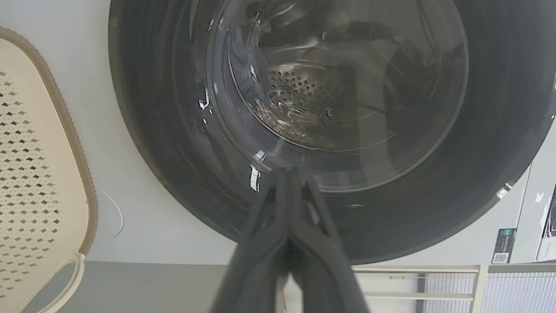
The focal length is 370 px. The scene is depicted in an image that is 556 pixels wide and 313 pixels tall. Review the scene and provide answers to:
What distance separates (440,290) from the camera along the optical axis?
155.9 cm

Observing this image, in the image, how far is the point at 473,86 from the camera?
38.9cm

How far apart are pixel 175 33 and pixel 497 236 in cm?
46.7

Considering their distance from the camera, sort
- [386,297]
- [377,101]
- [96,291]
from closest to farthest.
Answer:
[377,101], [96,291], [386,297]

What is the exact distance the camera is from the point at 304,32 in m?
0.438

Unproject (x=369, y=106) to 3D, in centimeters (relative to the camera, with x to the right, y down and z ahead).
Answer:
(11.7, -6.3, 45.9)

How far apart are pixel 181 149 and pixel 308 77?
0.182 metres

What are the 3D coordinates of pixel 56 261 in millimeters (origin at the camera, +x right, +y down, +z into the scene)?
(-272, 130, 470)

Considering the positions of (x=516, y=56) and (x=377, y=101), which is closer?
(x=516, y=56)

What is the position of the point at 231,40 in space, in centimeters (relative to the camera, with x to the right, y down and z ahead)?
(-5.5, -14.0, 44.2)

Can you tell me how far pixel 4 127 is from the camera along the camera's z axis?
46.8 cm

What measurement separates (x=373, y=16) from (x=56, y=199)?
46.4 centimetres

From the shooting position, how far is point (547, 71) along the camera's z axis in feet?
1.090

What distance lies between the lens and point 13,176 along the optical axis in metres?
0.491

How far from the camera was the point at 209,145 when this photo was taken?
470mm

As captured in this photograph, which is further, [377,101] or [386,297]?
[386,297]

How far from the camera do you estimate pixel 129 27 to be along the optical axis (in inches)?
15.79

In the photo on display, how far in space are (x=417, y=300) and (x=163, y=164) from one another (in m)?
1.513

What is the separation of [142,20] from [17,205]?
305 millimetres

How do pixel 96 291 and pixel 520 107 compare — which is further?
pixel 96 291

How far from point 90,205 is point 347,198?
33.6 cm

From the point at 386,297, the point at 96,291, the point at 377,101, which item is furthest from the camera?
the point at 386,297

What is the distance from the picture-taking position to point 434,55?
40.4cm
